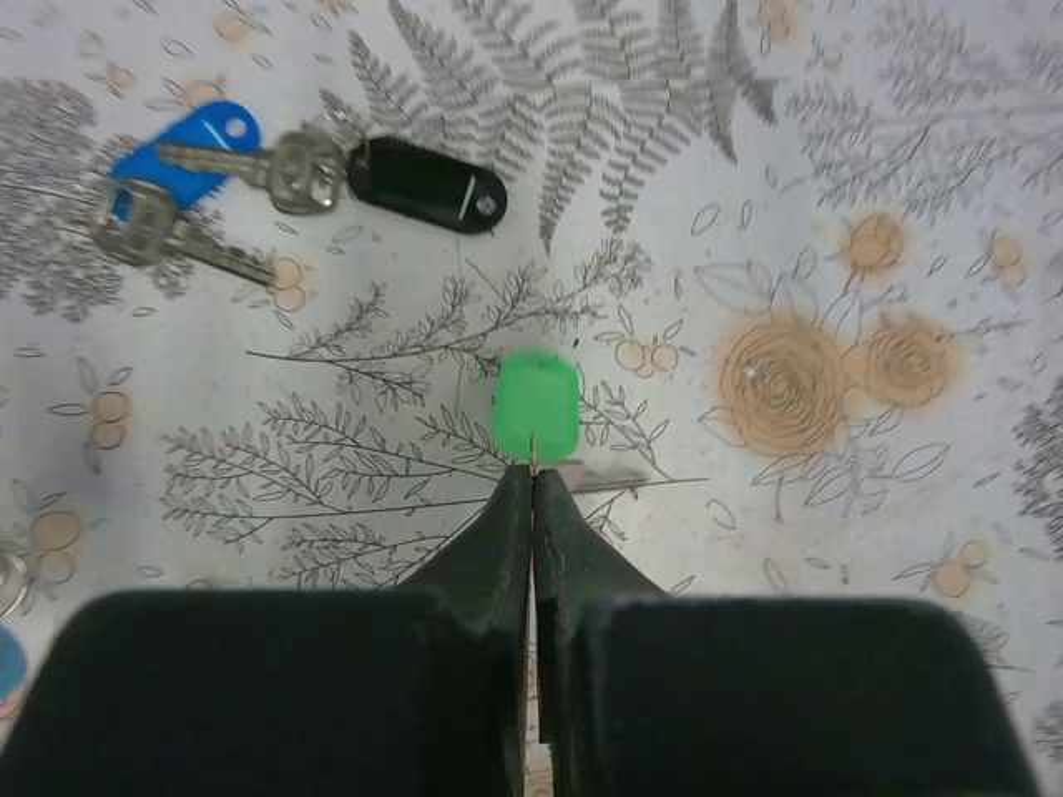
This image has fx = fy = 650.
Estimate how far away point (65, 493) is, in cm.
17.7
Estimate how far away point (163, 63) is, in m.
0.19
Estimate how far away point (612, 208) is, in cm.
19.8
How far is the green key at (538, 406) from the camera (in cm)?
17.4
